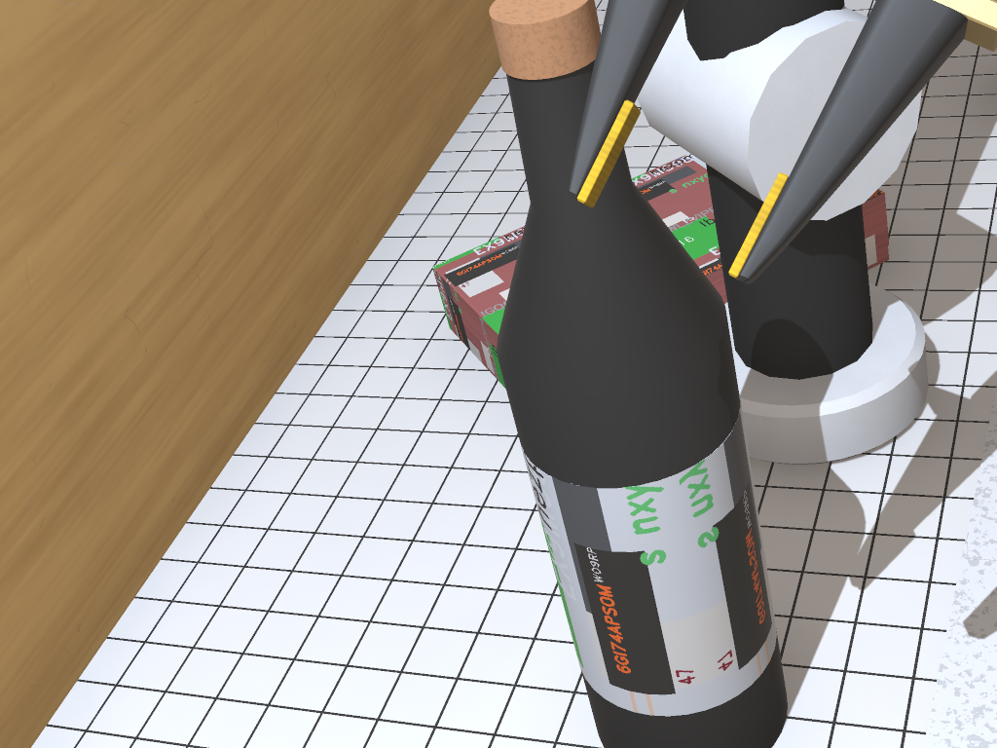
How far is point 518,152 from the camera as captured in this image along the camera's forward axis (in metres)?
1.020

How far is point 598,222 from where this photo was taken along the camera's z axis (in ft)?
1.518

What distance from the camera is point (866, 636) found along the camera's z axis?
24.47 inches

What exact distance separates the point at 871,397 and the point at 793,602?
0.346 ft

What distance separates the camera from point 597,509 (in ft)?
1.654

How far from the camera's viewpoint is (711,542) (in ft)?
1.694

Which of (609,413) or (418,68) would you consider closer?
(609,413)

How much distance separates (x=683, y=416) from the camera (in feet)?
1.590

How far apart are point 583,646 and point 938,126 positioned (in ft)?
1.648

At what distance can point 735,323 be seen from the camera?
0.717 metres

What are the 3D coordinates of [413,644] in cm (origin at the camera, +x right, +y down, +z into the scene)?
(-3.7, 11.8, 67.3)

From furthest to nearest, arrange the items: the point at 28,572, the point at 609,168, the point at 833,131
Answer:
the point at 28,572
the point at 609,168
the point at 833,131

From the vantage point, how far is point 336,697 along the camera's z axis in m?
0.658

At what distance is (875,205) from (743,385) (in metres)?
0.156

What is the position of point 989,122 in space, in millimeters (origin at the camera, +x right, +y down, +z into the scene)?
(293, -150, 921)

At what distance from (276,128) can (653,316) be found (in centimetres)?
42.7

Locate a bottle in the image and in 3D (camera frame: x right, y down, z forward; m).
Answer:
(631,429), at (0.041, 0.017, 0.481)

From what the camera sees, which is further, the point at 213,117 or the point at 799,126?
the point at 213,117
